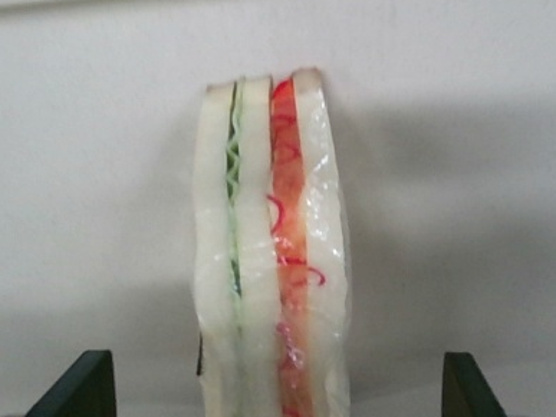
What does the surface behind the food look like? Plain, smooth and off-white
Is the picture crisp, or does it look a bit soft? It looks a bit soft and grainy.
Say the depth of the sandwich near (273, 289). Round it. That's 7 inches.
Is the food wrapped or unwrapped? Wrapped in clear plastic
